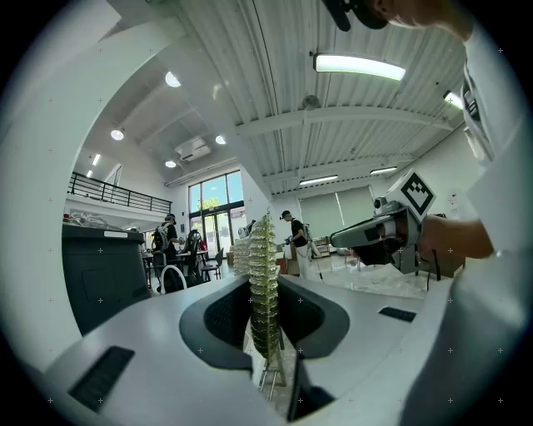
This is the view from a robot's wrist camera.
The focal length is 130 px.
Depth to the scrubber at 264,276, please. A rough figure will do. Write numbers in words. Eight centimetres.
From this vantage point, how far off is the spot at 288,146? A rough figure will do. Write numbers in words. Two hundred thirty-six centimetres.
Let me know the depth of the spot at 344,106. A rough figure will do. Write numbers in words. One hundred thirty-eight centimetres.
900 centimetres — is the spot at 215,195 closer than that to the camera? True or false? True.
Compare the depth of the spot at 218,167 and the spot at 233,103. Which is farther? The spot at 218,167.
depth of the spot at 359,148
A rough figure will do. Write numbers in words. Two hundred fifty-two centimetres.
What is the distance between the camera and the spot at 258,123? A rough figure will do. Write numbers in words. One hundred sixty centimetres.
